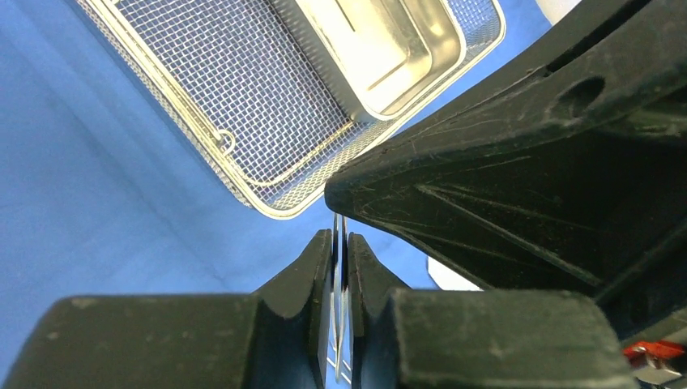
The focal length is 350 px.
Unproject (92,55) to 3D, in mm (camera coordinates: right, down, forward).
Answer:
(-185, -104, 255)

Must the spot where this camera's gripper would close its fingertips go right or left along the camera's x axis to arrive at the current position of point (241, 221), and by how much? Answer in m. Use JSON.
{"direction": "left", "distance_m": 0.086}

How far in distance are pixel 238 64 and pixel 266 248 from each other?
16.3cm

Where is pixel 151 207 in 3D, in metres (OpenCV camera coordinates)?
(-0.149, 0.008, 0.270)

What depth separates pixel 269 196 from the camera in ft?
1.023

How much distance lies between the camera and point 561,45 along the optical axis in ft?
0.248

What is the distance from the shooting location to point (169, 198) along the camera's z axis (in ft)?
0.907

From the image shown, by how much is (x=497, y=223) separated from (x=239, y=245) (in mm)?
249

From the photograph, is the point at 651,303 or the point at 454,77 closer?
the point at 651,303

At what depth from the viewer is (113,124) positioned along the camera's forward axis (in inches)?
10.23

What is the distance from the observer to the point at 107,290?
0.254 meters

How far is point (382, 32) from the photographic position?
14.88 inches

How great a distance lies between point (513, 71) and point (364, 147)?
217 mm

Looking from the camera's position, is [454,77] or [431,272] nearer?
[454,77]

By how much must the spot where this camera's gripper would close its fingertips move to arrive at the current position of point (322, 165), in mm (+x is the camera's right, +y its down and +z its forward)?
(-17, -47, 180)

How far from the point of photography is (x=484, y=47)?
374 millimetres

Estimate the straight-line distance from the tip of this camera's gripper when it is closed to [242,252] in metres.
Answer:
0.177

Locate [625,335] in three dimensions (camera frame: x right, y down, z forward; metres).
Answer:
(0.060, 0.029, 0.074)

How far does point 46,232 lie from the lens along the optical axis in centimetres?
23.8

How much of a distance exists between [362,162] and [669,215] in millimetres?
72

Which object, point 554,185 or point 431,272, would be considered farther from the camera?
point 431,272

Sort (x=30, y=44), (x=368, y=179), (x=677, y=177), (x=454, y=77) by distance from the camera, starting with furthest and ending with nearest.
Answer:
(x=454, y=77) > (x=30, y=44) > (x=368, y=179) > (x=677, y=177)

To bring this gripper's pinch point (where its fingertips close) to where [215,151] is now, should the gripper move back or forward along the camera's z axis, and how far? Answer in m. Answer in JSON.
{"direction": "forward", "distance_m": 0.081}

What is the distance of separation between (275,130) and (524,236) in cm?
26.3

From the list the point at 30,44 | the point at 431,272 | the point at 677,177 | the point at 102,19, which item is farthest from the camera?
the point at 431,272

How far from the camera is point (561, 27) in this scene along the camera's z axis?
0.263ft

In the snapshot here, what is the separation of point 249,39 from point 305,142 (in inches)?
4.07
